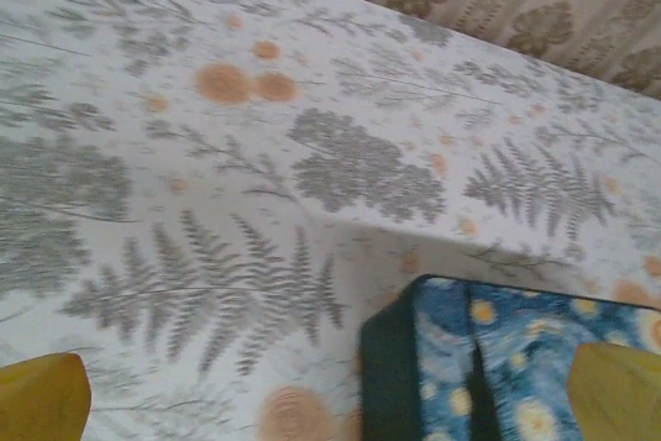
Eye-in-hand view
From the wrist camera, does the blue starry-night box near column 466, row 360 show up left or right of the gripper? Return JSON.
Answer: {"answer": "right"}
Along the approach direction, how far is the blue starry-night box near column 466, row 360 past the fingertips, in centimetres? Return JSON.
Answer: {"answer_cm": 10.1}
